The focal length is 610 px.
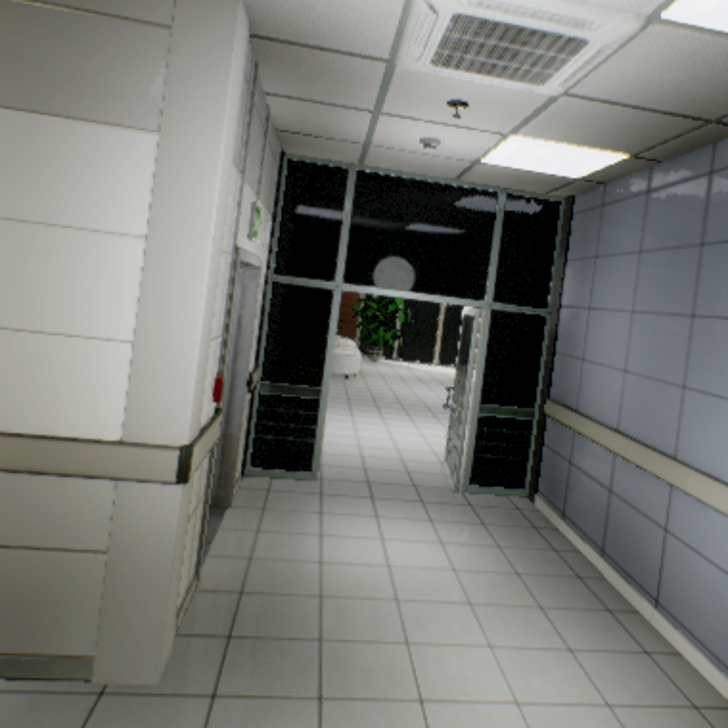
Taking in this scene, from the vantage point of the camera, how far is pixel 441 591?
440cm

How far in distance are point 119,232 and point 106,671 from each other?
207cm

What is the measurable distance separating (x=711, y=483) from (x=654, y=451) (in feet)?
2.12

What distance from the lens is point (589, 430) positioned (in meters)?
5.27

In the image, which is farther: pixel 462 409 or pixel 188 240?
pixel 462 409

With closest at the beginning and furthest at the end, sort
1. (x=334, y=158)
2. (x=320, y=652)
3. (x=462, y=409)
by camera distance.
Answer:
(x=320, y=652) < (x=334, y=158) < (x=462, y=409)

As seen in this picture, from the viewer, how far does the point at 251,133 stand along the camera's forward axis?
391 cm

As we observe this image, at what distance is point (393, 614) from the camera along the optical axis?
4.03 m

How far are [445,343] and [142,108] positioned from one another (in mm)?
17447

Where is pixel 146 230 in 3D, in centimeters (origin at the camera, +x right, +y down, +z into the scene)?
(-102, -64, 295)

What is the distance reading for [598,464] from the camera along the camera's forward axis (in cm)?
517

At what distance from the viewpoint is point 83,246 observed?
2.94 metres

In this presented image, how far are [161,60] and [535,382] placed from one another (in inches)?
195

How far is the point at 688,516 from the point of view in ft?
12.7

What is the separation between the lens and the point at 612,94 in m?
3.27

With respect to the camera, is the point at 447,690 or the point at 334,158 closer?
the point at 447,690

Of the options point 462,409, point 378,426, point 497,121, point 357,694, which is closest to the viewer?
point 357,694

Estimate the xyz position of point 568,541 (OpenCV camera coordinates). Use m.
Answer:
(1.85, 1.57, 5.55)

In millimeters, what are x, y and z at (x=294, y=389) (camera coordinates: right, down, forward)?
(-691, 230, 6418)

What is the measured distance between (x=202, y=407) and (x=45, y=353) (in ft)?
2.51

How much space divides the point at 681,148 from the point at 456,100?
5.57 feet

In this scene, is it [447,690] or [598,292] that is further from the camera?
[598,292]

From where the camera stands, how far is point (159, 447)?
119 inches
